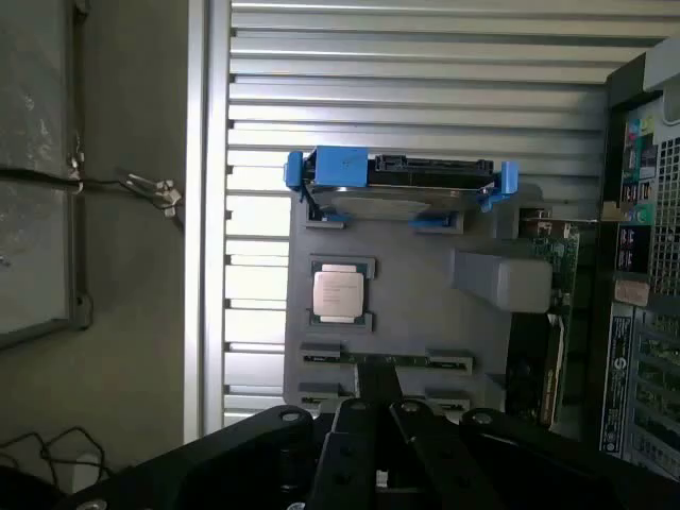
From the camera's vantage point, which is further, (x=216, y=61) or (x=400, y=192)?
(x=216, y=61)

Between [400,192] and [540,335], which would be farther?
[540,335]

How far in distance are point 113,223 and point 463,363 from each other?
3.779ft

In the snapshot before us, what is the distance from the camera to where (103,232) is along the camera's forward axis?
119.9 centimetres

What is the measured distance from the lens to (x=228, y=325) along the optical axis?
14.89 inches

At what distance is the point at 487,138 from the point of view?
0.363 metres

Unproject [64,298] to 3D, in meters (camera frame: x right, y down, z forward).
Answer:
(-0.738, 0.102, 1.112)

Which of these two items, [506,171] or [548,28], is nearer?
[506,171]

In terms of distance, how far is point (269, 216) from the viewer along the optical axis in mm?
372

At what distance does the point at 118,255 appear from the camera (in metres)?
1.201

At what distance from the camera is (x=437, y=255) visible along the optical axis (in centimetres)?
36.3

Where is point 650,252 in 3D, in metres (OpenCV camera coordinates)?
(0.233, -0.006, 0.308)

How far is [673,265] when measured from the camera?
0.943 ft

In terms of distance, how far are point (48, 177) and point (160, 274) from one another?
755 millimetres

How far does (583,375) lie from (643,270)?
10.7 cm

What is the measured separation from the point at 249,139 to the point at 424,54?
17.0 cm

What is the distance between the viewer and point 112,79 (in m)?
1.153

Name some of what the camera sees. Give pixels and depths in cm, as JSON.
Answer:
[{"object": "cpu", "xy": [340, 290], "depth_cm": 35.2}]
